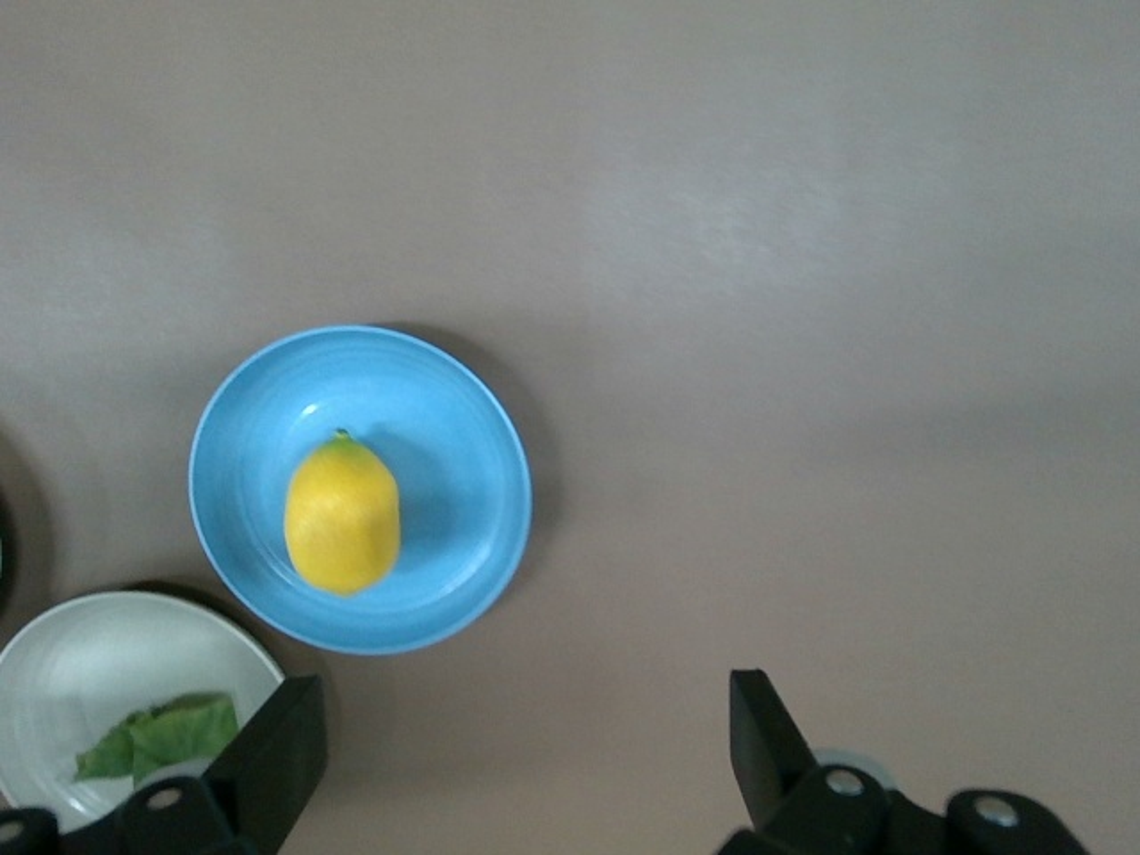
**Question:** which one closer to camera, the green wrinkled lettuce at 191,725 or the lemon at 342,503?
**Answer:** the lemon

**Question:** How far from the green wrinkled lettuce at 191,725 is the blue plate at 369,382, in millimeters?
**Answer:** approx. 241mm

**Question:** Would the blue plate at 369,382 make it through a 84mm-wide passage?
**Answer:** no

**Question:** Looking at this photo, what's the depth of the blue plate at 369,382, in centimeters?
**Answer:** approx. 40.1cm

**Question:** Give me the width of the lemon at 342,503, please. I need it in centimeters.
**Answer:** approx. 7.3cm

